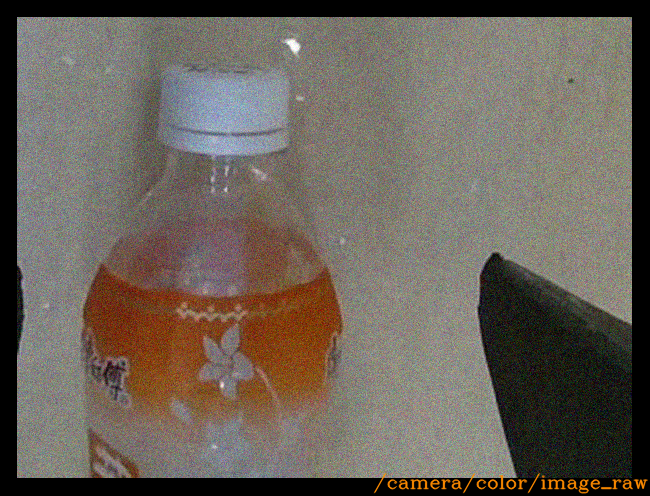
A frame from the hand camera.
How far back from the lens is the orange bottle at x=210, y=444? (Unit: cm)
17.6 cm
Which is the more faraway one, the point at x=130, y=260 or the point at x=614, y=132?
The point at x=614, y=132
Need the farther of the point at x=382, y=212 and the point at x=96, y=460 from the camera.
The point at x=382, y=212
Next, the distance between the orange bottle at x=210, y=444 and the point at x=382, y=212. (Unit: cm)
8.9 cm
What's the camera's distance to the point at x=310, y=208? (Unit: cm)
22.9 cm
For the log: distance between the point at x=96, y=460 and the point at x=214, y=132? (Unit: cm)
8.7 cm
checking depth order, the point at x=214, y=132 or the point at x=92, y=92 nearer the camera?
The point at x=214, y=132
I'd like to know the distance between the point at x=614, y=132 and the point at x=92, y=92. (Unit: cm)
15.0 cm
